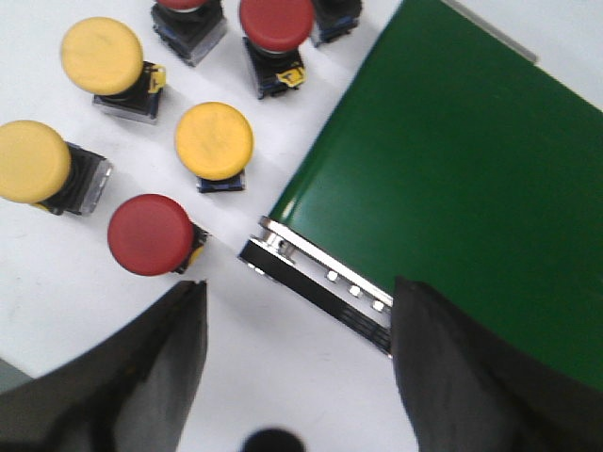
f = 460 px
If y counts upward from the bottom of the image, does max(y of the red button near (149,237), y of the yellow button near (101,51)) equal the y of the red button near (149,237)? No
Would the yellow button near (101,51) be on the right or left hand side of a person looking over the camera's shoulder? Left
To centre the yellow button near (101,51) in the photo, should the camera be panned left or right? Left
